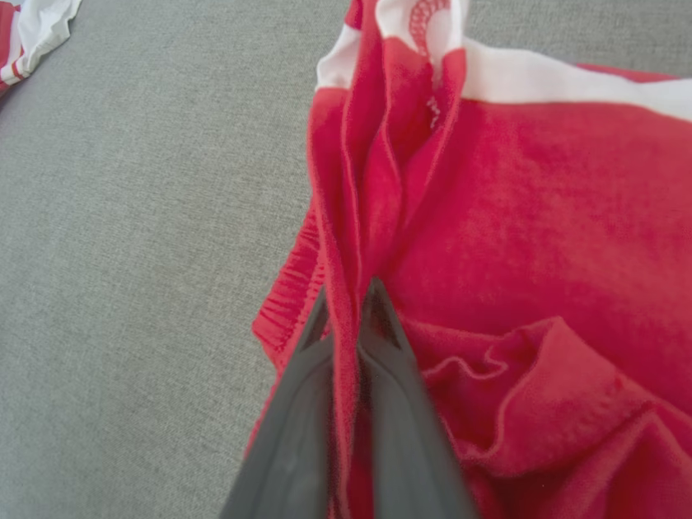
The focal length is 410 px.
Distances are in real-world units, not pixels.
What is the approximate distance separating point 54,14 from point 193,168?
26.5cm

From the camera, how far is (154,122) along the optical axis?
23.2 centimetres

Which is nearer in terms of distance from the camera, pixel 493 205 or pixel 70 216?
pixel 493 205

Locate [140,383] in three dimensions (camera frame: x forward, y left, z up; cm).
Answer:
(18.5, 9.1, -5.5)

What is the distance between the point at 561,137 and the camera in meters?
0.117

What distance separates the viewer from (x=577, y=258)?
0.115m

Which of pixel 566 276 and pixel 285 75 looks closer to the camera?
pixel 566 276

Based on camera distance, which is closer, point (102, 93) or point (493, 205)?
point (493, 205)

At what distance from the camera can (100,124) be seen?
0.255 metres

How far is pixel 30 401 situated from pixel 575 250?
0.869ft

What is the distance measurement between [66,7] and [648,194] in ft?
1.465

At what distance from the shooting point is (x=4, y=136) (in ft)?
1.025

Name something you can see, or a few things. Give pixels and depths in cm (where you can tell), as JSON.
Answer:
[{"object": "white-edged hem", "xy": [427, 7]}, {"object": "garment", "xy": [580, 222], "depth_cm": 11.7}]

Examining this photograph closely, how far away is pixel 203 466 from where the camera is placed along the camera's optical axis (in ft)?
0.535

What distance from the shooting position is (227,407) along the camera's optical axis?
163mm

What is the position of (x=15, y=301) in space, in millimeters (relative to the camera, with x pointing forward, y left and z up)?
(242, 194, -24)

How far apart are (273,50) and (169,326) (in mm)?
150

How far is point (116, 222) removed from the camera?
219 millimetres
